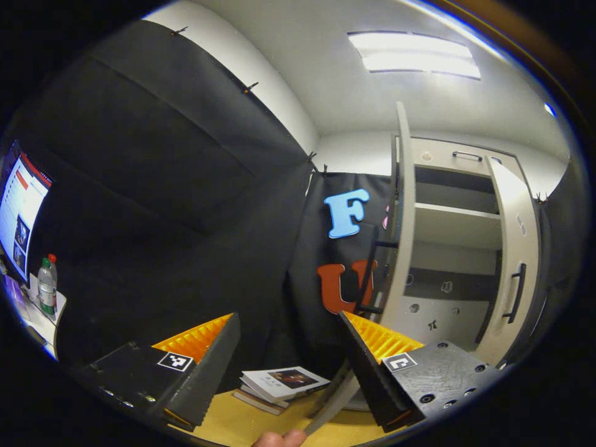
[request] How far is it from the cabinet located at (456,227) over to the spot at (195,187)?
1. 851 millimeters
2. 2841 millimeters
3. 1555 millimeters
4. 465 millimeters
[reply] 1
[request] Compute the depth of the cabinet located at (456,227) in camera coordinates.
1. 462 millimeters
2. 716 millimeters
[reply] 1
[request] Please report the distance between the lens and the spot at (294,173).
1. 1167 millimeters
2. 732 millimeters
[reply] 1
